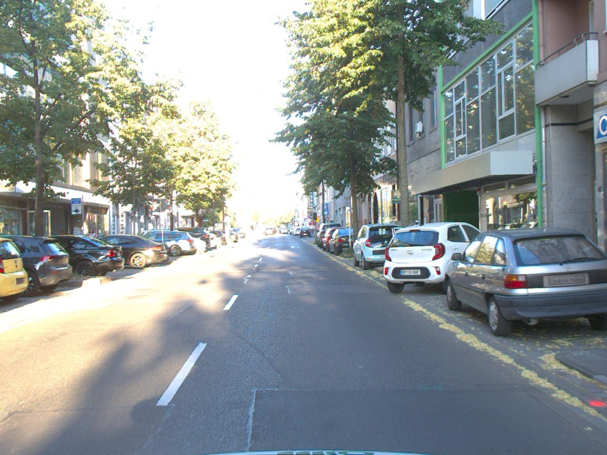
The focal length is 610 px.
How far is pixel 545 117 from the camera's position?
53.4 ft

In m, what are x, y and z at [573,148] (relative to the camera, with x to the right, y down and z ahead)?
(7.03, -1.97, 16.07)

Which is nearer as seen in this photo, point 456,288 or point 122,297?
point 456,288

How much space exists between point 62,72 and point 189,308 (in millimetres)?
8889

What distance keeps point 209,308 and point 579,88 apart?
9.59 m

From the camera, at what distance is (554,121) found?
1606 centimetres

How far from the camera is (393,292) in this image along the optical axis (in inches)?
568

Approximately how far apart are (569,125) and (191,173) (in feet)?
89.6

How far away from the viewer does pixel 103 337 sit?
8.96 m

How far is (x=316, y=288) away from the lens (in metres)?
15.6

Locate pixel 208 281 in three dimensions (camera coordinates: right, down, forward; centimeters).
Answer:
(-289, 156, 1865)

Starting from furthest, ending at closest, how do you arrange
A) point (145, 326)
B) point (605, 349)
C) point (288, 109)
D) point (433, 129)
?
1. point (288, 109)
2. point (433, 129)
3. point (145, 326)
4. point (605, 349)

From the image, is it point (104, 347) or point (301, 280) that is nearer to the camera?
point (104, 347)

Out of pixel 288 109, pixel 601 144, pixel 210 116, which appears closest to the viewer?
pixel 601 144

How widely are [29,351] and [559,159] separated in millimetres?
13360

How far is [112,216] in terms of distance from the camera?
43.3 m

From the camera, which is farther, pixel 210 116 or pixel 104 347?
pixel 210 116

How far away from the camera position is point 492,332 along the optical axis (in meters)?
8.81

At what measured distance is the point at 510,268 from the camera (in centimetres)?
826

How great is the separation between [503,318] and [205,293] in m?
8.12

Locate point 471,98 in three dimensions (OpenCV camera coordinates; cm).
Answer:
(721, -528, 2639)

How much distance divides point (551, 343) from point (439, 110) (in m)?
20.4

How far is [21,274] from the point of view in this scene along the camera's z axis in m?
13.4
